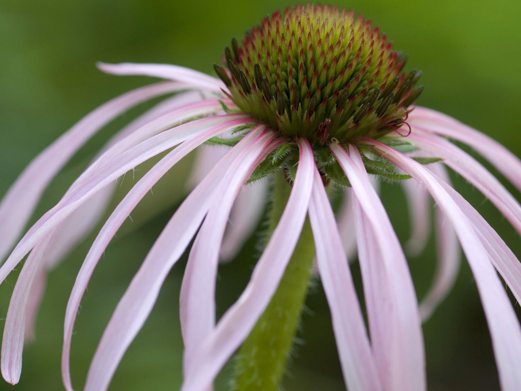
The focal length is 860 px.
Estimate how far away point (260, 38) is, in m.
0.131
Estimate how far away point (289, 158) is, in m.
0.116
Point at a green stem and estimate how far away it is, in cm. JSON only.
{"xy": [279, 309], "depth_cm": 11.6}
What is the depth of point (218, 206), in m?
0.098
